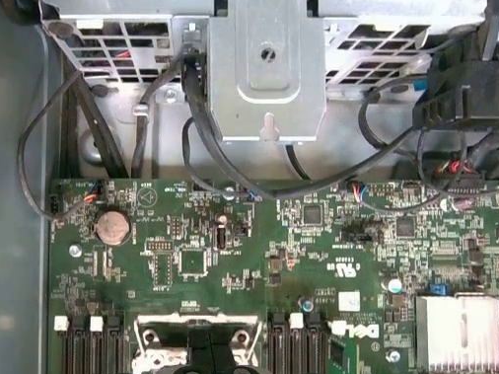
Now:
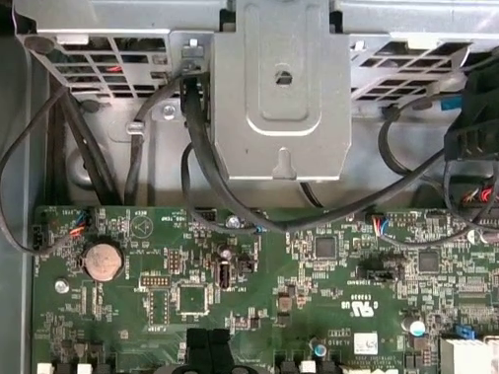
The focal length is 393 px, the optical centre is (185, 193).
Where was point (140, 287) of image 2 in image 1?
[146, 251]
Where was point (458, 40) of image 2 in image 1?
[417, 23]
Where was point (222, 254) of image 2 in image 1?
[219, 219]
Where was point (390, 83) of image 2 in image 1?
[366, 66]
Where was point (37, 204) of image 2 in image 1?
[53, 178]
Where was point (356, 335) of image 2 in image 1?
[340, 293]
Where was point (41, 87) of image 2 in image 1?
[56, 75]
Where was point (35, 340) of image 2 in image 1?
[52, 299]
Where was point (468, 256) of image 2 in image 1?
[441, 222]
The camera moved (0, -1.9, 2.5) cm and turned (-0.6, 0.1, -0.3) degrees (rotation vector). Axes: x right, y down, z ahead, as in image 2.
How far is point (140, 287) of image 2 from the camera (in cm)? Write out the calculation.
Match in image 1: (146, 251)
Lens distortion: small
Corrected for the turn = (146, 251) rotated by (0.6, -0.1, 0.3) degrees = (145, 247)
Parallax in y = 247 − 287 = -40 px
Pixels from centre = 247 − 193 = 54 px
Depth = (focal length × move down − pixels from centre × move ahead) / parallax = (393 × (-1.9) − 54 × 2.5) / (-40) = (-746.7 − 135) / (-40) = -881.7 / (-40) = 22.0 cm
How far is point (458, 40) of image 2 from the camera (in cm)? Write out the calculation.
Match in image 1: (417, 23)
Lens distortion: small
Corrected for the turn = (417, 23) rotated by (0.6, -0.1, 0.3) degrees = (418, 19)
Parallax in x = 418 − 458 = -40 px
Pixels from centre = 418 − 185 = 233 px
Depth = (focal length × move right − pixels from centre × move ahead) / parallax = (393 × 0 − 233 × 2.5) / (-40) = (0 − 582.5) / (-40) = -582.5 / (-40) = 14.6 cm
